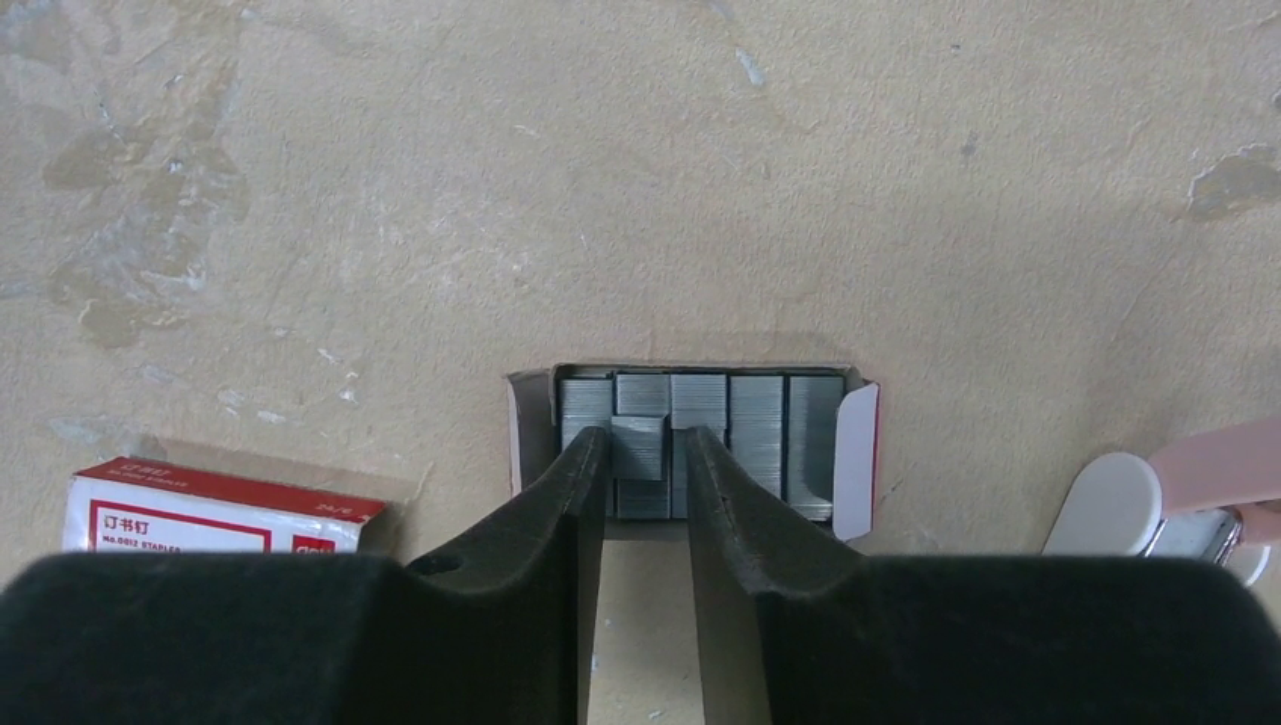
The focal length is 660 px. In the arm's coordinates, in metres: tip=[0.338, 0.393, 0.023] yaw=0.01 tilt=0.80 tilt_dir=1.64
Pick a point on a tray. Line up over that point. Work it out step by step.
Tray: at (527, 423)
Going straight down, the gripper lands at: (645, 440)
Error right in the picture: about -0.026 m
Error up in the picture: about 0.003 m
Picture right, in the arm's axes = (cos(yaw), sin(yaw)) = (cos(0.01), sin(0.01)) = (1.000, 0.010)
Picture up, in the arm's axes = (-sin(yaw), cos(yaw)) = (-0.010, 1.000)
Move = error right * picture right + error up * picture up = -0.026 * (1.000, 0.010) + 0.003 * (-0.010, 1.000) = (-0.026, 0.003) m
New position = tip + move = (0.338, 0.393) + (-0.026, 0.003) = (0.312, 0.396) m
Length of the move = sqrt((-0.026)^2 + 0.003^2) = 0.026 m
Lined up before moving (within 0.02 m)? 0.026 >= 0.02, so no
